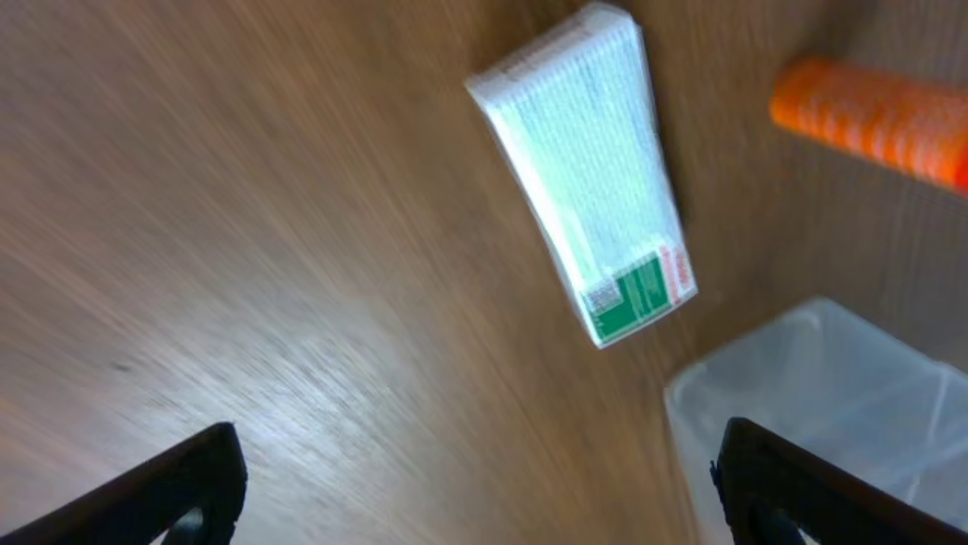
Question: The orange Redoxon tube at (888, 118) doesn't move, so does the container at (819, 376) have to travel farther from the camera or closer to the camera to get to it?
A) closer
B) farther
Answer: A

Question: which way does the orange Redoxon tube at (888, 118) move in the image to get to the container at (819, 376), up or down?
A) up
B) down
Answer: B

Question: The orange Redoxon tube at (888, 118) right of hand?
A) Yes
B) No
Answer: A

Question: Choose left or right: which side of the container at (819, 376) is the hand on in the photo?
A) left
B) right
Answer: A

